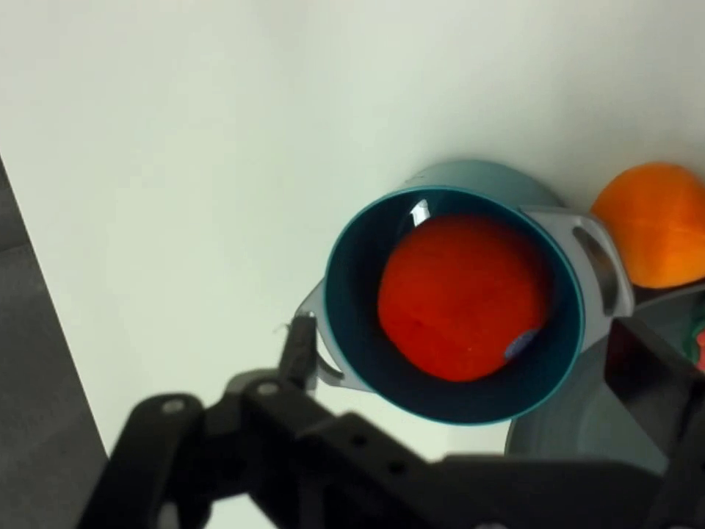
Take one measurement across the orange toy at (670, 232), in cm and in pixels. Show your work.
True size: about 5.5 cm
Edges: (634, 167), (697, 279)
Apparent size = sqrt((697 - 634)^2 + (279 - 167)^2) = 129 px
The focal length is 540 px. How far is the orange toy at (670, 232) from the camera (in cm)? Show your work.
Depth = focal length * true size / apparent size = 540 * 5.5 / 129 = 23.0 cm
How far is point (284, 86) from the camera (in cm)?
30.9
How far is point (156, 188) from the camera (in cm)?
37.0
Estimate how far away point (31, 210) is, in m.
0.43
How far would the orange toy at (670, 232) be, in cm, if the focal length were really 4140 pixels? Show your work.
Depth = focal length * true size / apparent size = 4140 * 5.5 / 129 = 176.5 cm
